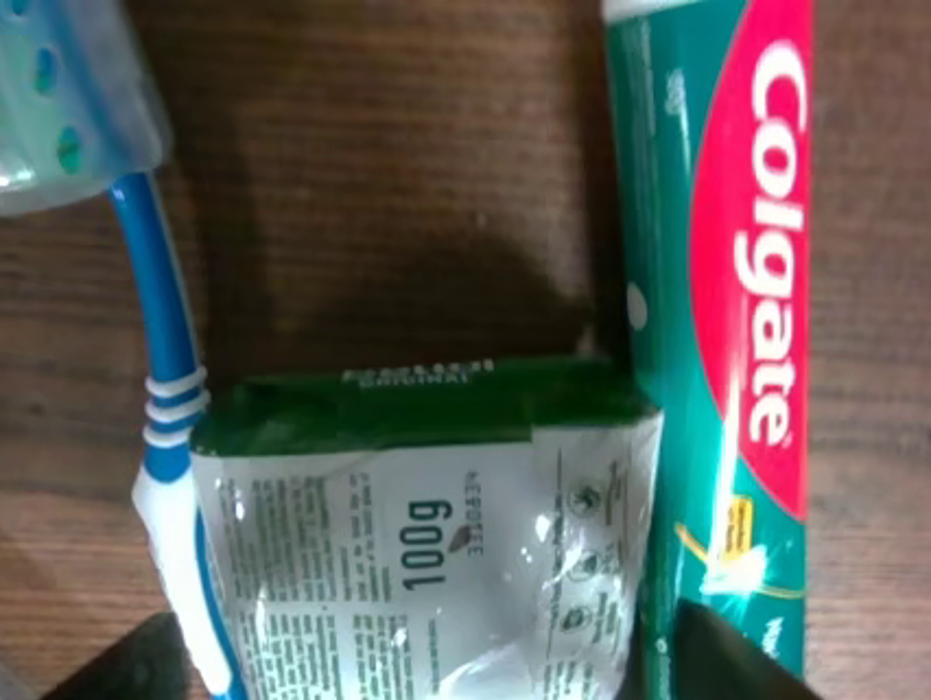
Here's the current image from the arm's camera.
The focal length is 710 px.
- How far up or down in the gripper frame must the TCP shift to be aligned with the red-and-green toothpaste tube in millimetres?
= up: 72
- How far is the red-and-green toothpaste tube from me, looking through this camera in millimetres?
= 74
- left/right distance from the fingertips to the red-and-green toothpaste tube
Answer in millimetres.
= right: 33
